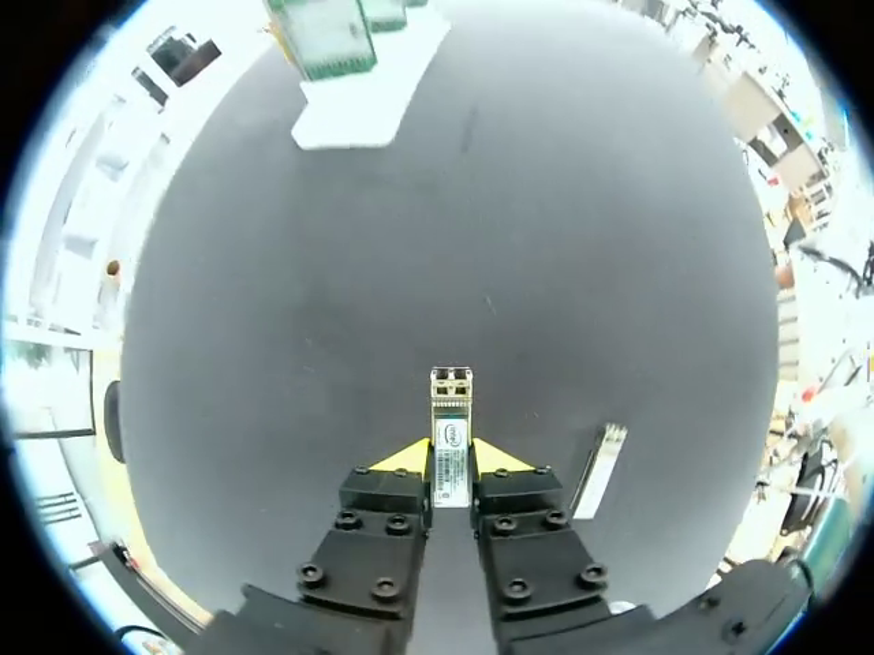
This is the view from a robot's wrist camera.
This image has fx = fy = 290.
Before I do anything, I need to know how wide the optical module is. -> 0.6 inches
distance from camera to the optical module? -> 4.1 inches
